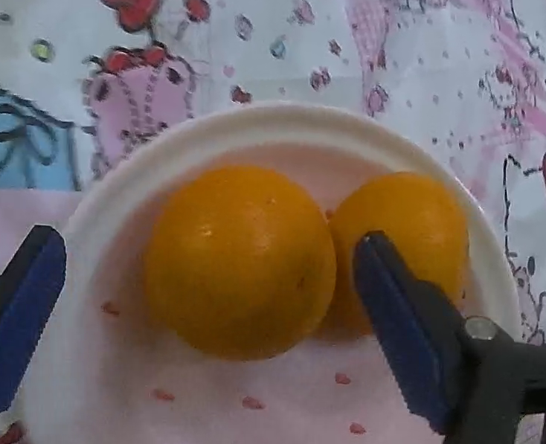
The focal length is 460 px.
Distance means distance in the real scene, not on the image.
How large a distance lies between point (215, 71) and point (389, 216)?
90 millimetres

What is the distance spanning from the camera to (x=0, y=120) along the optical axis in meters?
0.143

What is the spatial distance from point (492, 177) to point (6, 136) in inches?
8.70

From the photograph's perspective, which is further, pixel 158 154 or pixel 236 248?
pixel 158 154

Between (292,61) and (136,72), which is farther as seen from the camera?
(292,61)

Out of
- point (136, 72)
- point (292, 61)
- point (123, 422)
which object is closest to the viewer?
point (123, 422)

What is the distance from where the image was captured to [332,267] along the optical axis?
15.0 centimetres

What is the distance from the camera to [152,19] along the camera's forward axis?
0.172 m

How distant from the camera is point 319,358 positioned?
18.2cm

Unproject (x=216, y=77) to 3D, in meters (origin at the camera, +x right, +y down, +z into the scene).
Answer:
(-0.022, -0.058, 0.178)

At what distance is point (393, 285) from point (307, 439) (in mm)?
107

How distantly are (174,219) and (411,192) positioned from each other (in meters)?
0.082

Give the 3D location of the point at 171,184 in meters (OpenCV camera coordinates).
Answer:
(-0.035, -0.012, 0.154)

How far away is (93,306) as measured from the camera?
0.144 metres

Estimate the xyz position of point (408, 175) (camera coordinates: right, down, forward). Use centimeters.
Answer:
(5.0, -1.5, 16.3)

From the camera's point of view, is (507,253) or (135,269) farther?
(507,253)

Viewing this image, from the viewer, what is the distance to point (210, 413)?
16.3cm

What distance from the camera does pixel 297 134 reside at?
0.176m

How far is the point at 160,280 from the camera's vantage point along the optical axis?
12.8cm

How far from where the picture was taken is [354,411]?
0.599 ft

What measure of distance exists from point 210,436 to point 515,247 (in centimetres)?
16.8

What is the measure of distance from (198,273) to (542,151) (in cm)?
20.9

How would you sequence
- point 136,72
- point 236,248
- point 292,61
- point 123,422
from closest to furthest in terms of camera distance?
1. point 236,248
2. point 123,422
3. point 136,72
4. point 292,61
